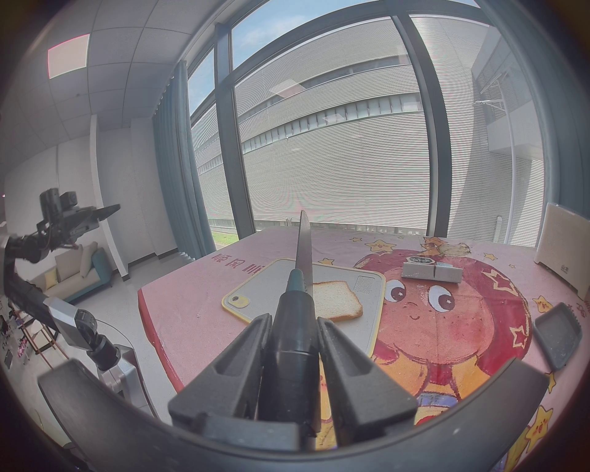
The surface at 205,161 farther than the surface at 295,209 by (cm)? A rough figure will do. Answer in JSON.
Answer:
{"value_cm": 49}
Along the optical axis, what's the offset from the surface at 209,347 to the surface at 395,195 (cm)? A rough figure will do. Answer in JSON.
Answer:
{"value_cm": 60}
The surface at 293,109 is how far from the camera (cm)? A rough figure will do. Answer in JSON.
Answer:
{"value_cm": 92}
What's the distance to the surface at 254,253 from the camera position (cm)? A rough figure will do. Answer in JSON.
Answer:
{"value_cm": 48}
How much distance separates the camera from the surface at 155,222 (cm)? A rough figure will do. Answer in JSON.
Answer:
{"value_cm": 237}
